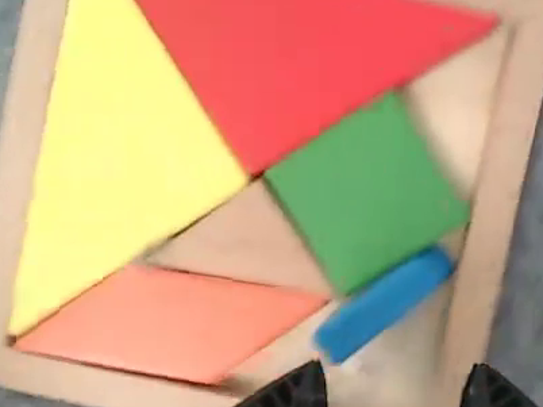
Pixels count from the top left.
Does the green square at <365, 192> stretch wider than 2.1 centimetres? Write 1 for yes and 0 for no.
Answer: 1
Find the distance between the orange parallelogram at <173, 321> and the camera. (in centimetres) A rough figure will do.
Answer: about 16 centimetres
Measure the red triangle at <288, 50> to the yellow triangle at <119, 166>, straight line. (in centimetres) A rough figure will do.
Answer: about 5 centimetres
